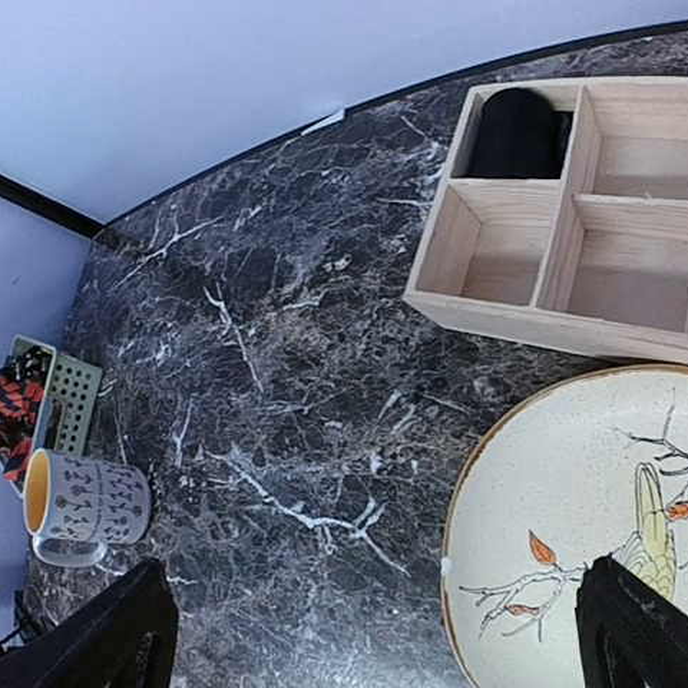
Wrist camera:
Input: can u tell if the white patterned mug at (80, 500) is left or right of gripper
Output: Left
Input: How far sideways must you move the gripper to be aligned with the bird-painted plate at (664, 469) in cm?
Output: Right by 14.3cm
Input: How far forward of the tool tip is the white patterned mug at (80, 500), along the tool axis in cm?
Output: About 22.4cm
Input: How much further along its pointing direction must the tool tip go to reach the level of the bird-painted plate at (664, 469) in cm?
Output: About 10.2cm
